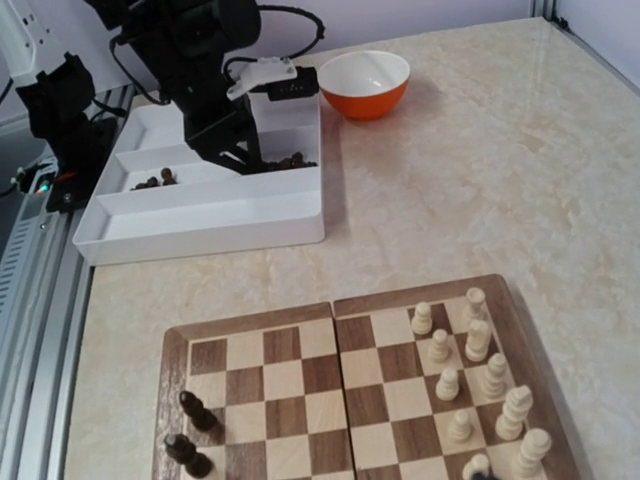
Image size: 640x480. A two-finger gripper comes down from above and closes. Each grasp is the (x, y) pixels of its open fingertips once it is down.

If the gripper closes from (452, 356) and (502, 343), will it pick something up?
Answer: Yes

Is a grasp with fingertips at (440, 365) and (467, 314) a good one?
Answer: No

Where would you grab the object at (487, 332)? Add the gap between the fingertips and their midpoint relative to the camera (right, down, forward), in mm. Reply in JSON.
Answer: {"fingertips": [[458, 342], [494, 355]], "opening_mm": 28, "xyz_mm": [117, 79, 356]}

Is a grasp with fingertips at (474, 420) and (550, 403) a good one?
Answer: Yes

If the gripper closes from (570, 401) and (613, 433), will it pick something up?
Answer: No

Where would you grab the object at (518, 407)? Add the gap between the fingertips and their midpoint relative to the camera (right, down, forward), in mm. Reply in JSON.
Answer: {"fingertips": [[493, 398], [532, 433]], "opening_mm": 34, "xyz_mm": [125, 111, 302]}

